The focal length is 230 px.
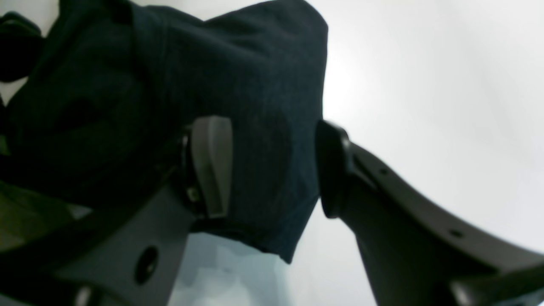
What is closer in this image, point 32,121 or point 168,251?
point 168,251

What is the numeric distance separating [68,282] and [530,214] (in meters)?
0.27

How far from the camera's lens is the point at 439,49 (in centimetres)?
20.8

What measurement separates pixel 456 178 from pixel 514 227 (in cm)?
5.5

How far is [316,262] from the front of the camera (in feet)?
0.53

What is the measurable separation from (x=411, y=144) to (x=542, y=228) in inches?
4.63

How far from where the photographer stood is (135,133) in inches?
5.54

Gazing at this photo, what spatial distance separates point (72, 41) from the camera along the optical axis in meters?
0.14

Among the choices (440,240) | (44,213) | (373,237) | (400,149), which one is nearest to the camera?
(440,240)

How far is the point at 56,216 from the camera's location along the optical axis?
0.438 ft

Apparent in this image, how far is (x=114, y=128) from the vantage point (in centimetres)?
14.3

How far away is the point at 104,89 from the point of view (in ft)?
0.48

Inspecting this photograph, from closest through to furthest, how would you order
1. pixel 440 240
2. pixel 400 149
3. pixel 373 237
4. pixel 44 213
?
pixel 440 240, pixel 373 237, pixel 44 213, pixel 400 149

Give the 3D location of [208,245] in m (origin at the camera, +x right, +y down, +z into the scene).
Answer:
(-0.044, 0.063, 0.159)

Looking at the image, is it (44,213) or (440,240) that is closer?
(440,240)

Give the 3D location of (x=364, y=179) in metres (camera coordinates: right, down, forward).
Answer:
(0.030, 0.008, 0.075)

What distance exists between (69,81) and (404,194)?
0.19 meters

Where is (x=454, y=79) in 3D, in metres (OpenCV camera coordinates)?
(0.158, -0.064, 0.202)

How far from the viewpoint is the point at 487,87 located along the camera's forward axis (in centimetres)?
20.2

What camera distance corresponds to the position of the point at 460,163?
0.18m

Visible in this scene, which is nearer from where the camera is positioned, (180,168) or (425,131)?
(180,168)

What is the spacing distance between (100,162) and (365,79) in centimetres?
20.1

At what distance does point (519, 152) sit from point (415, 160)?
0.09 m
